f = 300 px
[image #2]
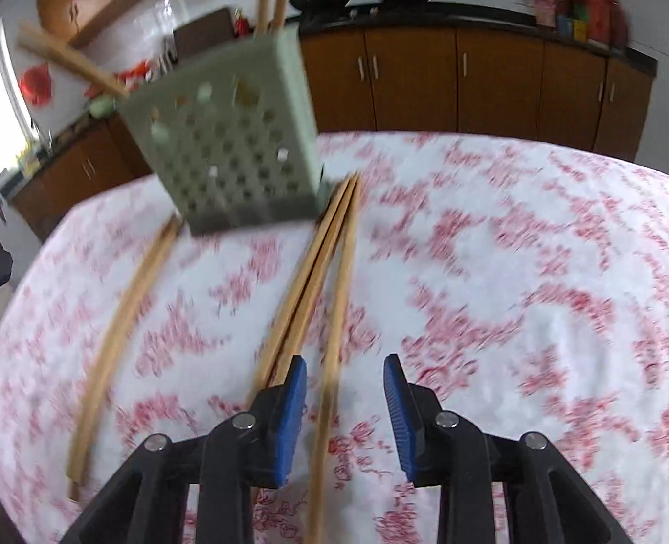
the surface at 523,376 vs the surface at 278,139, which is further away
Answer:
surface at 278,139
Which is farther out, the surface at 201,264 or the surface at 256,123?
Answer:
surface at 201,264
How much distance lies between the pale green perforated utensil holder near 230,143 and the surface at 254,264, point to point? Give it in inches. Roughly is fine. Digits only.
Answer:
3
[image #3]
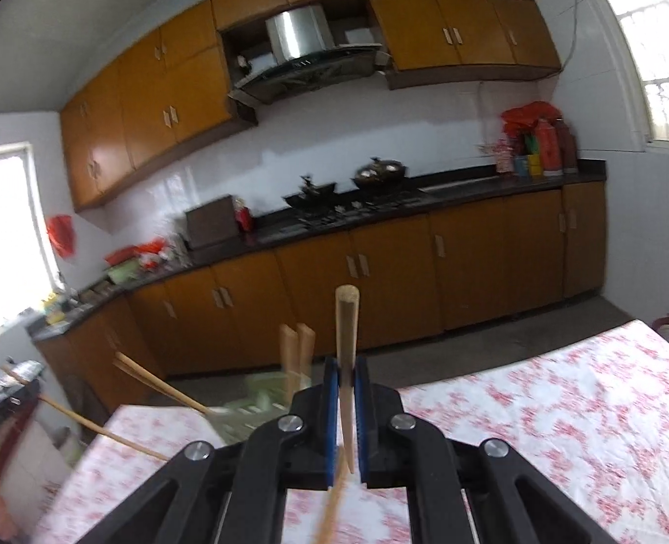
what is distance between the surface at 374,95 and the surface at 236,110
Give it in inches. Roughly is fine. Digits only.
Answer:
33
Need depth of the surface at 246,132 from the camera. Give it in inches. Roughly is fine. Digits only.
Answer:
70
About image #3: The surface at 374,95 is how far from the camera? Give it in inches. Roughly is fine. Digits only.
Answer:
65
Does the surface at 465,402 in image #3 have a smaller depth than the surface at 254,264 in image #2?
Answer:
Nope
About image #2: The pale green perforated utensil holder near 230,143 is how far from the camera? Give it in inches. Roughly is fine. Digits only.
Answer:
7
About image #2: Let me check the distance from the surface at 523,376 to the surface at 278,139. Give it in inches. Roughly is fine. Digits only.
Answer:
8
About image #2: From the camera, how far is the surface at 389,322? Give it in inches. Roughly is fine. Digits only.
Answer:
6
